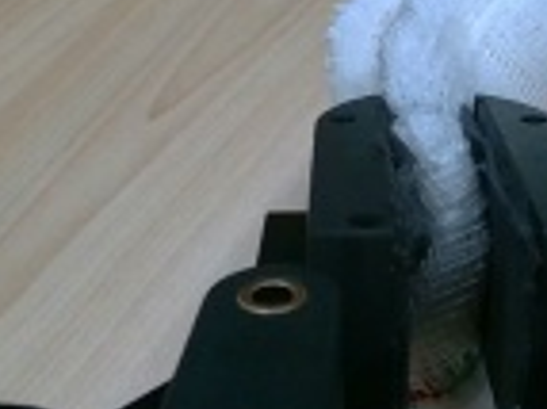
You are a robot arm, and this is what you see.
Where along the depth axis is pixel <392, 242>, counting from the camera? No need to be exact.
78 mm
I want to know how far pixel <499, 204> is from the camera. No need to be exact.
88 mm
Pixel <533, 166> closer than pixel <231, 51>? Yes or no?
Yes
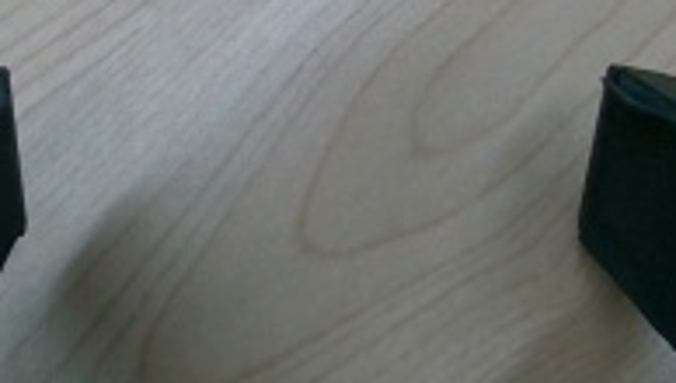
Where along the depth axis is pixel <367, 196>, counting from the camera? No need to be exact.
110 mm
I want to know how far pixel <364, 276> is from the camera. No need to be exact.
106 mm
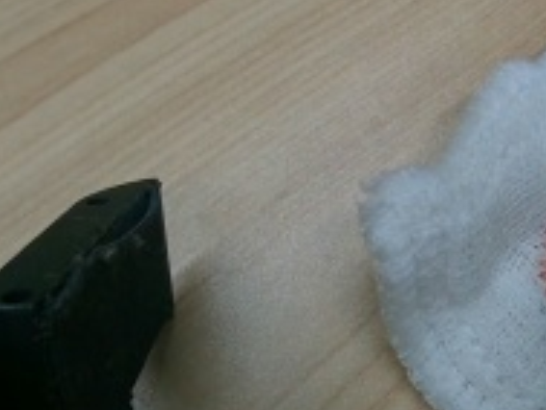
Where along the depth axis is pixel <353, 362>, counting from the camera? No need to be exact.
98 mm
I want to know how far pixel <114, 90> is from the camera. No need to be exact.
128 mm
